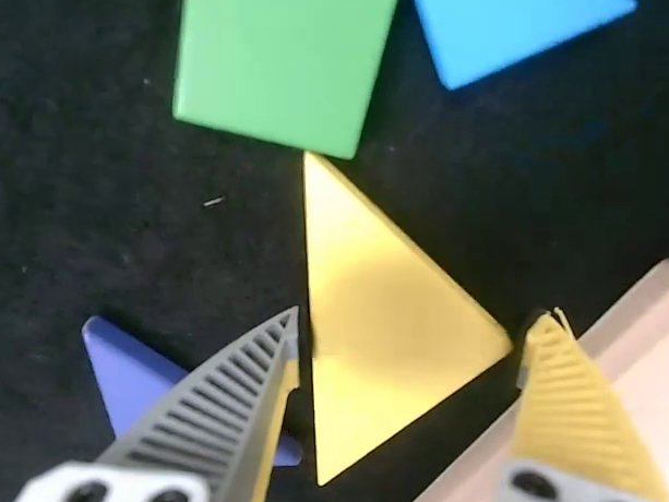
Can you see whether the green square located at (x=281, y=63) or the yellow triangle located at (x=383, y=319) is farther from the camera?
The yellow triangle.
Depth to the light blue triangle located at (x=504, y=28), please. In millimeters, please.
91 mm.
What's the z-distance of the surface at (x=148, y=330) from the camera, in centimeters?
12.8 cm.
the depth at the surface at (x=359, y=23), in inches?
3.5 in.
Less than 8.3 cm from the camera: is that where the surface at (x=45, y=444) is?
No.
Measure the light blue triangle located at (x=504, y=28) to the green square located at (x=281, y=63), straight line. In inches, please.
1.6 in.
